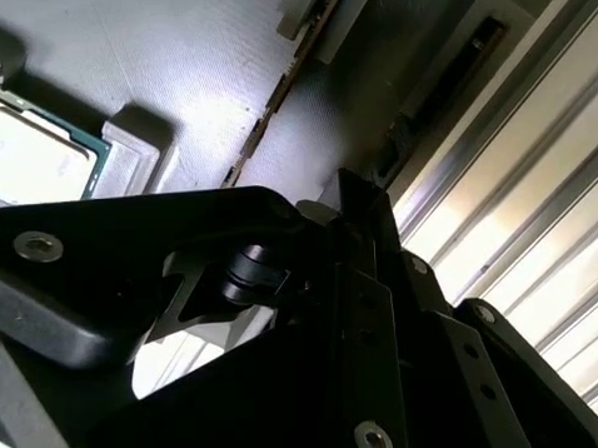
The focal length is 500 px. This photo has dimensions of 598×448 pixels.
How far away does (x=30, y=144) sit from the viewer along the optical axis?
14.9 cm

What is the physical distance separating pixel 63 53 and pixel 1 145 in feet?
0.108

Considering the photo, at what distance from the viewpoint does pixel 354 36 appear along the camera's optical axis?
0.139m

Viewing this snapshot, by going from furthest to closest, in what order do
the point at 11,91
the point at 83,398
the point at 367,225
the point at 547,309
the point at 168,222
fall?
the point at 547,309 → the point at 11,91 → the point at 367,225 → the point at 168,222 → the point at 83,398

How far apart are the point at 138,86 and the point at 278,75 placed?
4.2 cm

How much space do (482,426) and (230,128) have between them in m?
0.113

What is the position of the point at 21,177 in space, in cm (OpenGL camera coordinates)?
(-8.4, 1.4, -15.5)

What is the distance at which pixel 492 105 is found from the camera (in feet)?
0.492

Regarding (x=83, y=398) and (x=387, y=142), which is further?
(x=387, y=142)

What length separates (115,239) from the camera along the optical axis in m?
0.086

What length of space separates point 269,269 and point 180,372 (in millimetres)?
130

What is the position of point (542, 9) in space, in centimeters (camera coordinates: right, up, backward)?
(6.8, 6.0, -13.1)

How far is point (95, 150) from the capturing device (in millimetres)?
151

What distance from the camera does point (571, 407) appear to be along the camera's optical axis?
8.7 cm

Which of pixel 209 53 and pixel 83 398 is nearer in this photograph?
pixel 83 398

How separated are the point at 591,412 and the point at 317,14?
10.3cm

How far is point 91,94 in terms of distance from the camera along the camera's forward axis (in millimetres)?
153

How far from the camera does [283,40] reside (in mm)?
139

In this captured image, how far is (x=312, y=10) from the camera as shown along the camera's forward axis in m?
0.118

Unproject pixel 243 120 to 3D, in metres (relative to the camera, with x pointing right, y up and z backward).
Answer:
(-0.017, 0.032, -0.153)

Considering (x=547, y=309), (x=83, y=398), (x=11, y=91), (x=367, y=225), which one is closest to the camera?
(x=83, y=398)
